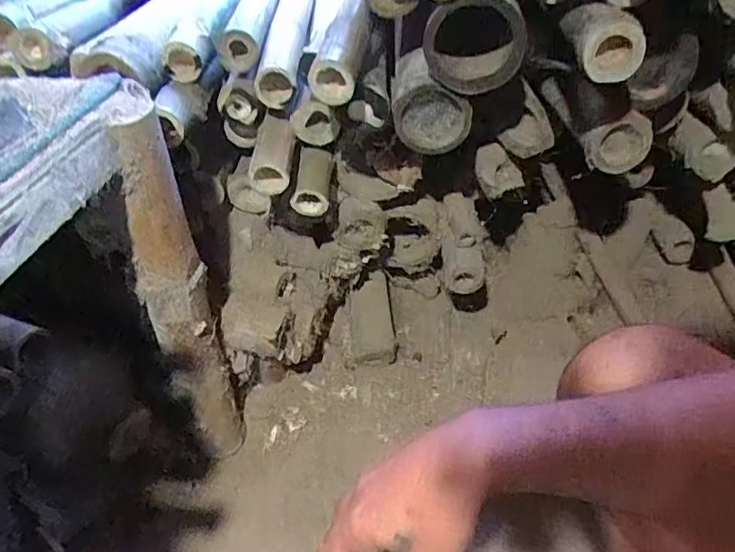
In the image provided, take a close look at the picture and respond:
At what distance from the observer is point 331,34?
1.892 ft

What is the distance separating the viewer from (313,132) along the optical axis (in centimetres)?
68.2

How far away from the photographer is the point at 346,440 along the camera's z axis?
0.821 meters

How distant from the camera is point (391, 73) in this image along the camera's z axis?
0.744m

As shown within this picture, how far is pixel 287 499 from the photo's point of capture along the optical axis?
764mm

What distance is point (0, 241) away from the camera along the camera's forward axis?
0.379 meters

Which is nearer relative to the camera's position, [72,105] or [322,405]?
[72,105]

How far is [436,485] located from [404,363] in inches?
23.59

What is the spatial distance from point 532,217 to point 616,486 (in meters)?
0.723

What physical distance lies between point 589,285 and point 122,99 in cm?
82.9

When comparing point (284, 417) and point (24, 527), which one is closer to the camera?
point (24, 527)

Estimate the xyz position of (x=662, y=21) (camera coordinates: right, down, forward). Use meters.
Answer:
(0.295, -0.254, 0.554)

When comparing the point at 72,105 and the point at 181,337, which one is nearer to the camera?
the point at 72,105

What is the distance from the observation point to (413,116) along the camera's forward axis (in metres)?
0.654

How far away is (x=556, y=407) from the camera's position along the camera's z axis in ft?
1.128

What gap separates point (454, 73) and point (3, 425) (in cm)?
62.3

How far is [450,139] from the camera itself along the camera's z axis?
0.652 meters

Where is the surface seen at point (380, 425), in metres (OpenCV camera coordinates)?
(0.019, 0.226, 0.836)

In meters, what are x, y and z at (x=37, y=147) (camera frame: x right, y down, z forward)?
(-0.252, -0.098, 0.424)

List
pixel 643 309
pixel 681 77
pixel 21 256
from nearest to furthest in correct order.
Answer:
pixel 21 256
pixel 681 77
pixel 643 309

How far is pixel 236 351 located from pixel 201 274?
0.165 m

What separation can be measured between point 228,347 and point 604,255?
2.434 feet

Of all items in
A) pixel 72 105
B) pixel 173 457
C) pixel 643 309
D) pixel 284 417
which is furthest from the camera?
pixel 643 309
